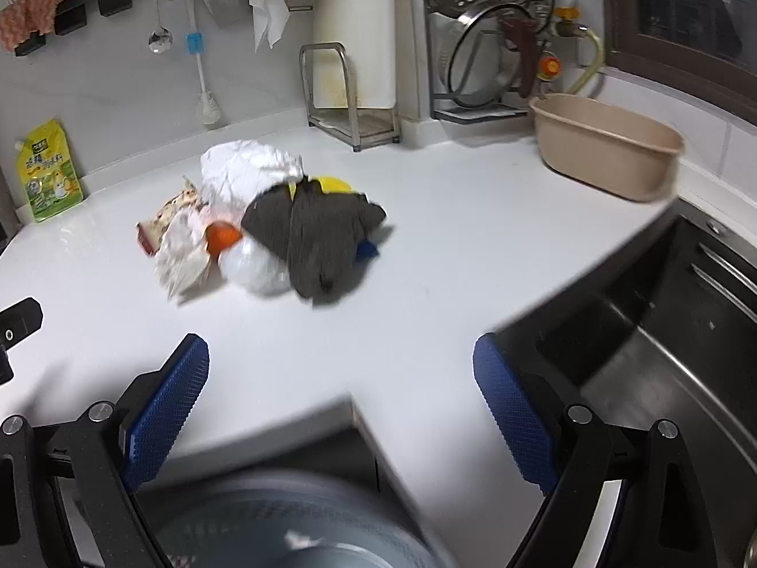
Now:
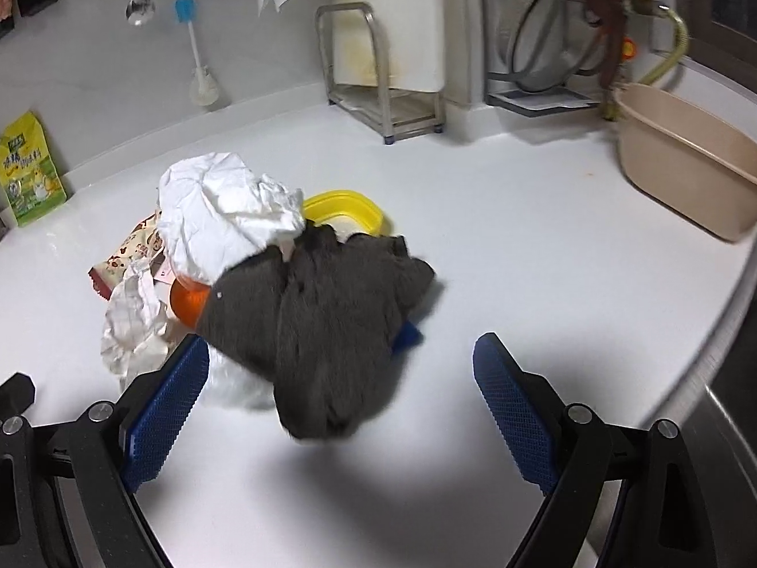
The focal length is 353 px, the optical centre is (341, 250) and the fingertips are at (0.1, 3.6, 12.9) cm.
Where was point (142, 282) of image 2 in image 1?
[191, 218]
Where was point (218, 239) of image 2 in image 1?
[253, 178]
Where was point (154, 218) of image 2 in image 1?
[181, 195]
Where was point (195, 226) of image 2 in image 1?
[237, 173]
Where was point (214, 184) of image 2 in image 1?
[245, 154]
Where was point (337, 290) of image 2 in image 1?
[323, 209]
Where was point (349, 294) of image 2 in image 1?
[330, 211]
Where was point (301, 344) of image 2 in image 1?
[304, 229]
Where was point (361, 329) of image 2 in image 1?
[338, 229]
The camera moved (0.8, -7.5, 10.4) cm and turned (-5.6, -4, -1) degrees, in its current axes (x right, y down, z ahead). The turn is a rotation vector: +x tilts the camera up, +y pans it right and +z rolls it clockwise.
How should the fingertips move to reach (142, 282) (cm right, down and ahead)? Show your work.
Match in image 1: (191, 218)
Lens distortion: too large to triangulate
Depth by eye ≈ 18.0 cm
Right of the camera ≈ -11.5 cm
Down from the camera ≈ 1.9 cm
From the fingertips = (right, down, depth) − fingertips = (-11.5, 1.9, 18.0) − (0.1, 3.6, 12.9) = (-11.6, -1.7, 5.1) cm
Would closing now pinch that exact spot? no
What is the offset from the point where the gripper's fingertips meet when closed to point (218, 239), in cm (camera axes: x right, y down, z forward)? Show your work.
Match in image 1: (253, 178)
Lens distortion: small
Without the rotation = (253, 178) rotated by (5.6, 4, 1) degrees = (278, 141)
Disparity in y = 141 − 239 = -98 px
Pixels from centre = 141 − 250 = -109 px
Depth = (focal length × move down − pixels from centre × move ahead) / disparity = (353 × (-7.5) − (-109) × 10.4) / (-98) = (-2647.5 − (-1133.6)) / (-98) = -1513.9 / (-98) = 15.4 cm
Right of the camera ≈ -5.7 cm
Down from the camera ≈ -0.5 cm
From the fingertips = (right, down, depth) − fingertips = (-5.7, -0.5, 15.4) − (0.1, 3.6, 12.9) = (-5.8, -4.1, 2.5) cm
Would closing now pinch that exact spot? no
